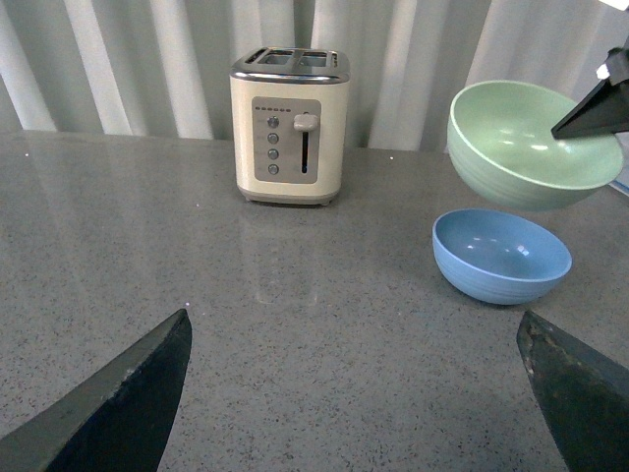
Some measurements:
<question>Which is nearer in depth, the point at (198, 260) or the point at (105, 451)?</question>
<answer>the point at (105, 451)</answer>
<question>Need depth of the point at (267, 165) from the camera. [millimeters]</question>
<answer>521 millimeters</answer>
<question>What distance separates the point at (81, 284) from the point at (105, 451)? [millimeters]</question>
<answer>405 millimeters</answer>
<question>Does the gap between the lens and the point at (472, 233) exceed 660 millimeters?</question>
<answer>no</answer>
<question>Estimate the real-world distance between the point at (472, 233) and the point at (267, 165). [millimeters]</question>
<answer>271 millimeters</answer>
